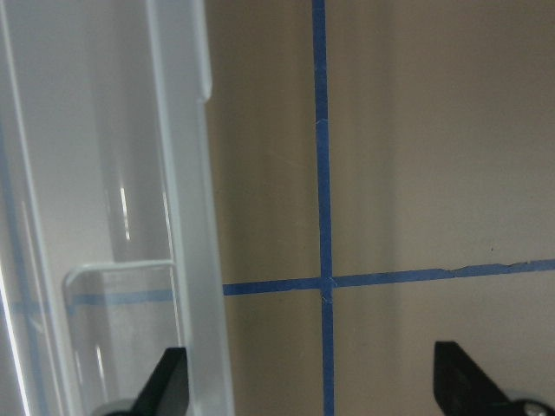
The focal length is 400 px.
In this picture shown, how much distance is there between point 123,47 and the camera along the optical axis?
29.7 centimetres

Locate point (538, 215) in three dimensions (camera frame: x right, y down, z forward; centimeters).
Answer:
(22.7, 0.9, 35.4)

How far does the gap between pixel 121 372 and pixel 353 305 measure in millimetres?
206

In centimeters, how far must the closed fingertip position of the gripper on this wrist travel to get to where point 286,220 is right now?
17.9

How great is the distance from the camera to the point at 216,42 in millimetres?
303

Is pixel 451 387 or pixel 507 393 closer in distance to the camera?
pixel 451 387

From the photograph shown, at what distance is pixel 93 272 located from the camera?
323 mm

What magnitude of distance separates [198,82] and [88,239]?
151 millimetres

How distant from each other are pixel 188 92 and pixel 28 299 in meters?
0.21

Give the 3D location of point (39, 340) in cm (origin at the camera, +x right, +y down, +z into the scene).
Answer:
(-20.0, 11.1, 32.7)

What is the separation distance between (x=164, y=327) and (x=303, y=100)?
22.0 cm

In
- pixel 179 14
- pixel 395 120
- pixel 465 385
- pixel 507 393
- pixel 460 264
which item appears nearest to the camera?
pixel 465 385

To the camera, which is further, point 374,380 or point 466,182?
point 374,380

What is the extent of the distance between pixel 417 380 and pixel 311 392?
99mm

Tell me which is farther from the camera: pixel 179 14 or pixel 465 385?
pixel 179 14

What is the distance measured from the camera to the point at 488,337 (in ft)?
1.21

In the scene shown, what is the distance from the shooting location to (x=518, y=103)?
33.4 centimetres

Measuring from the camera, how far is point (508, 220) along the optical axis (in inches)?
13.85

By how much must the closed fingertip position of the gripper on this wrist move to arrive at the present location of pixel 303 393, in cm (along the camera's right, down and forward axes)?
(0.7, 10.9, 20.1)

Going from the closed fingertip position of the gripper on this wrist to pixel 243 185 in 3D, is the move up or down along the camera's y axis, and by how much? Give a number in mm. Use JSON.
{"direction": "up", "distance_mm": 76}

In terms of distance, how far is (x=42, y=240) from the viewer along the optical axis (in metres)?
0.31

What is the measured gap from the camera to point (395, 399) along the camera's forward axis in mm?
371

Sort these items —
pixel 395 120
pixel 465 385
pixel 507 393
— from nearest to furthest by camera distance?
pixel 465 385 → pixel 395 120 → pixel 507 393

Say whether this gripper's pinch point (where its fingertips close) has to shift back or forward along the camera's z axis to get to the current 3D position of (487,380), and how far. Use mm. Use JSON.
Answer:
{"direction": "back", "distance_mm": 41}

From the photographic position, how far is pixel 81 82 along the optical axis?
0.30m

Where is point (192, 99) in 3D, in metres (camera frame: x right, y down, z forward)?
(-0.070, -0.082, 0.308)

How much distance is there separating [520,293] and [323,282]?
0.604ft
